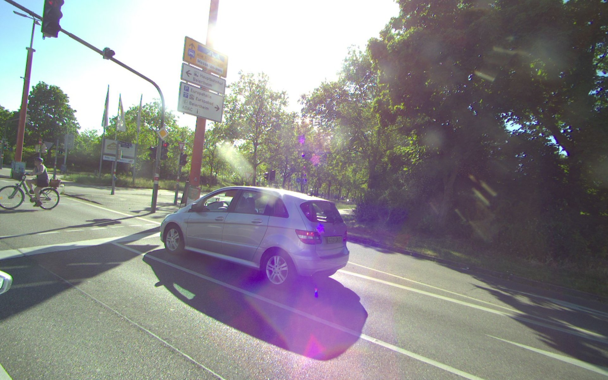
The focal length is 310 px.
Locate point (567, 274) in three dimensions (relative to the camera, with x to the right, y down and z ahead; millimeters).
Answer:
(8229, 2281, 9800)

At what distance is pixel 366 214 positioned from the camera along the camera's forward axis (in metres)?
17.4

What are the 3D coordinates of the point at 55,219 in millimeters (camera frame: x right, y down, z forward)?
(-7323, 584, 9173)

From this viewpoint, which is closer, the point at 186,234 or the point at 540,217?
the point at 186,234

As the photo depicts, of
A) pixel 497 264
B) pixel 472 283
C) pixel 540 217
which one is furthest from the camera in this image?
pixel 540 217

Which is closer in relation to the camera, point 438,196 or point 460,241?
point 460,241

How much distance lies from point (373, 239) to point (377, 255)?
2.58 meters

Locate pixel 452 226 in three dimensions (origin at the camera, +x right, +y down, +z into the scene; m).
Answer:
(6.31, 1.16, 13.38)

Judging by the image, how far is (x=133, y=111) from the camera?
127 feet

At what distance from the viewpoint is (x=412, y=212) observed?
16232 mm

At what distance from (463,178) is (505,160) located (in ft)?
6.86

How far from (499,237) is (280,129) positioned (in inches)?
996

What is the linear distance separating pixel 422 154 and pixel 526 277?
6178mm

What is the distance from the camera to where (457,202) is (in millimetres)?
15708

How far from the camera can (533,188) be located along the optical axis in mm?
13793

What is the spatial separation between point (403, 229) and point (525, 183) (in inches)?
222

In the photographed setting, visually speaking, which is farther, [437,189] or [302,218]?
[437,189]

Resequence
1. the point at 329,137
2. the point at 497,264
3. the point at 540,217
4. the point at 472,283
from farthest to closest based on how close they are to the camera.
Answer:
the point at 329,137 → the point at 540,217 → the point at 497,264 → the point at 472,283

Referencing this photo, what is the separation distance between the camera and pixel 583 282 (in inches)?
355

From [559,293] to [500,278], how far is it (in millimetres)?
1365

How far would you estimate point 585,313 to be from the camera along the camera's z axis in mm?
6376

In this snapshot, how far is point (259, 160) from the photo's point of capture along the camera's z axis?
3558cm

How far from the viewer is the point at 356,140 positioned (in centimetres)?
2759
